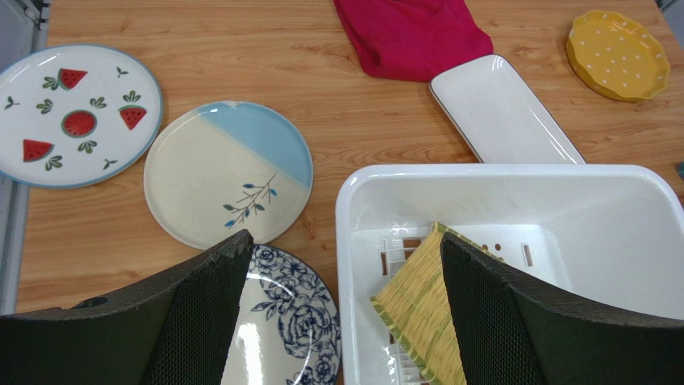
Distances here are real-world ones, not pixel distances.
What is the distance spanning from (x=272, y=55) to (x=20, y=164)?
0.348m

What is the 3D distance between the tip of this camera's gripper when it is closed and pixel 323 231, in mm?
303

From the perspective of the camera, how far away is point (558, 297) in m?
0.081

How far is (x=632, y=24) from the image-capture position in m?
0.654

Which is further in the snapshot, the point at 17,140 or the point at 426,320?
the point at 17,140

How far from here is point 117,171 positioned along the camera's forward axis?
16.44 inches

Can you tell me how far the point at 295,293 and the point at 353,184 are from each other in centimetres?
17.8

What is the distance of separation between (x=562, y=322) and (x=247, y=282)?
0.389 metres

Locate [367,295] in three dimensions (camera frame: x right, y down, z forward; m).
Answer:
(0.025, 0.119, 0.413)

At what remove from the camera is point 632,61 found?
63.3 centimetres

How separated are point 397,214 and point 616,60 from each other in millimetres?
564

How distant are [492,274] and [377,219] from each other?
0.304 m

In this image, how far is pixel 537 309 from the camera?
7.4 centimetres

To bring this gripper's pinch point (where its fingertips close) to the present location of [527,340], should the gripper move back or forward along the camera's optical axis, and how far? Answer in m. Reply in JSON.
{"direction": "back", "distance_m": 0.072}

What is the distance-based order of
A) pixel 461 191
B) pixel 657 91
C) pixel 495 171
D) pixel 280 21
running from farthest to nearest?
pixel 657 91, pixel 280 21, pixel 461 191, pixel 495 171

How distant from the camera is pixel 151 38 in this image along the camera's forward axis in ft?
1.655

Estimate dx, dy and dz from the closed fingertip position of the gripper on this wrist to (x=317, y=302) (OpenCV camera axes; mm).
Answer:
(-34, 105, 255)

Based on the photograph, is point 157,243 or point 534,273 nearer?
point 157,243

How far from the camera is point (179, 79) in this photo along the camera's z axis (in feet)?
1.606

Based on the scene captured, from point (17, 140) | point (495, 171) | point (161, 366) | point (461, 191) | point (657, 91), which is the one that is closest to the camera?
point (161, 366)

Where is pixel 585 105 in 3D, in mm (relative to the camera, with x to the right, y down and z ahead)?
(413, -157, 593)

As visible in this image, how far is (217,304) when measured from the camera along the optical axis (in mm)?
110

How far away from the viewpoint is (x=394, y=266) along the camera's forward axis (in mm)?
419

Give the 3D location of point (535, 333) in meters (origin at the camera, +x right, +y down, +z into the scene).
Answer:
(0.041, 0.030, 0.074)

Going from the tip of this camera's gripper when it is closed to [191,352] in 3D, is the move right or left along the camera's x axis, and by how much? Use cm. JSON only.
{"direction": "left", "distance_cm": 4.1}

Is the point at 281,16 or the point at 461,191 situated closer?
the point at 461,191

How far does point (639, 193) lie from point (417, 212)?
0.228m
